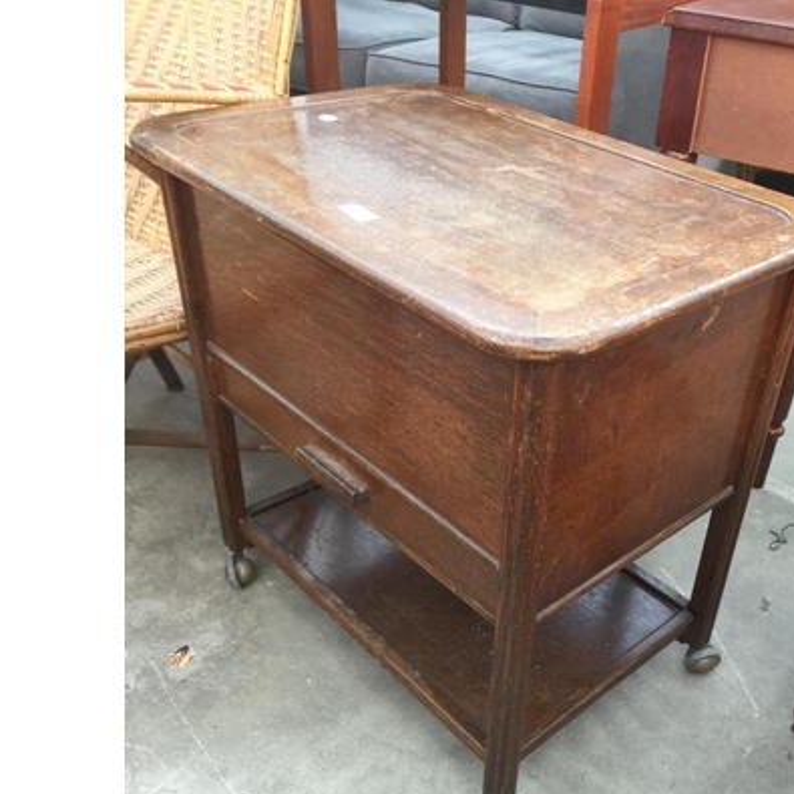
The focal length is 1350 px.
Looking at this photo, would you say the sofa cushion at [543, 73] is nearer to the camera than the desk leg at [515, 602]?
No.
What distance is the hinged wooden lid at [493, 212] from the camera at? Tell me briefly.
Close to 1.25 meters.
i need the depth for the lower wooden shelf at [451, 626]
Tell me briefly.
Estimated at 1.57 meters.
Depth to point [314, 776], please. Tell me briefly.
Roughly 1.48 meters.
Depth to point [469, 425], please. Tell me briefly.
Somewhere near 1.19 meters.
